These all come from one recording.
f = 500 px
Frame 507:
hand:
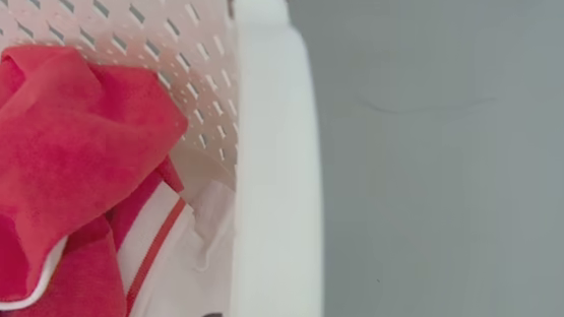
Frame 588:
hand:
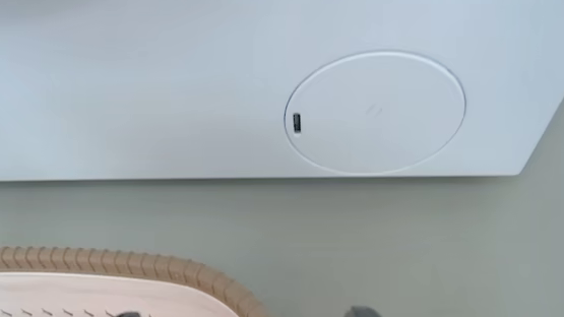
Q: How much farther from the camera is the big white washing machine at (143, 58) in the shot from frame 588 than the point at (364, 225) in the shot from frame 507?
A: 4.8 cm
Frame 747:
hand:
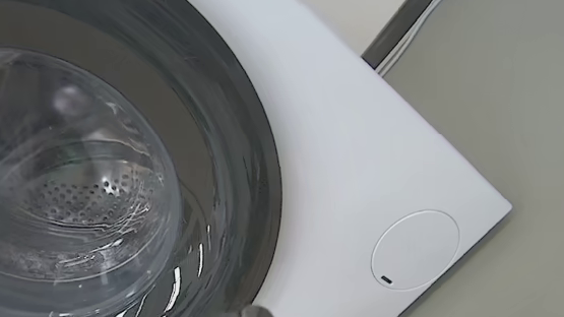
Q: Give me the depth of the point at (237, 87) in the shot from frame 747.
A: 43.9 cm
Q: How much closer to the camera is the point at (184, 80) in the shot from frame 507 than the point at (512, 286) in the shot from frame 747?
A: 41.2 cm
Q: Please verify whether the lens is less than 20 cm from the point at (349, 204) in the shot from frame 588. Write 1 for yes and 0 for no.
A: 0
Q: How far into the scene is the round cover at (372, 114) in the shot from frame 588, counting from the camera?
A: 29.2 cm
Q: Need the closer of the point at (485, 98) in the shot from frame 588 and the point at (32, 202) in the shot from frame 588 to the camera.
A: The point at (485, 98) in the shot from frame 588
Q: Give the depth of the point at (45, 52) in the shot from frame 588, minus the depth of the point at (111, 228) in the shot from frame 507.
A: 12.1 cm
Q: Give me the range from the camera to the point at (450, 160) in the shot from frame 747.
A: 54.3 cm
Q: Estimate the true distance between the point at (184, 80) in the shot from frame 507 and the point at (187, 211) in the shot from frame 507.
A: 3.9 cm
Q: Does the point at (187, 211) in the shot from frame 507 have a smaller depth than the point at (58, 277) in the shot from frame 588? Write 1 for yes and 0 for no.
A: 1
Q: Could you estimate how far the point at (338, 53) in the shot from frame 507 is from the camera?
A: 23.8 cm
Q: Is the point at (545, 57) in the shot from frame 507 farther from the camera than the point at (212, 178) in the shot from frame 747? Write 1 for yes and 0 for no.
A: 0
